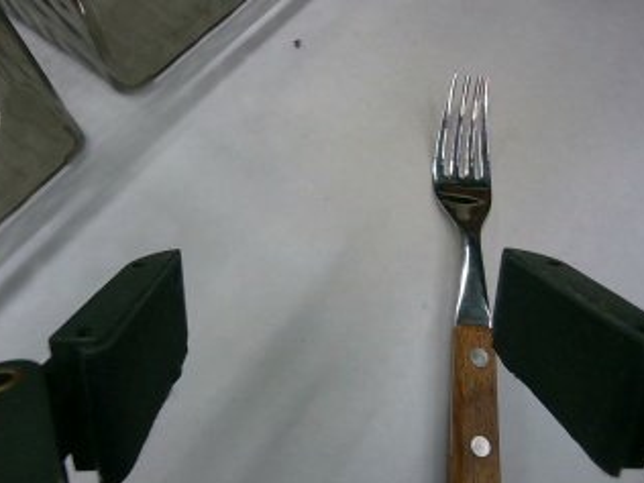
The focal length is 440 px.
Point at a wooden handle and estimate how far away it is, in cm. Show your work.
Position in the image: (475, 461)
Edge pixels: (453, 407), (496, 407)
Size in pixels = 496 - 453 = 43 px
Physical size: about 1.3 cm
Distance = focal length * physical size / size in pixels = 440 * 1.3 / 43 = 13.3 cm
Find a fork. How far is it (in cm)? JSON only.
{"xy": [459, 168], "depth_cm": 18.6}
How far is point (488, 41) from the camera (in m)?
0.217
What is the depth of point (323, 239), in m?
0.172
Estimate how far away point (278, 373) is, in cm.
15.2
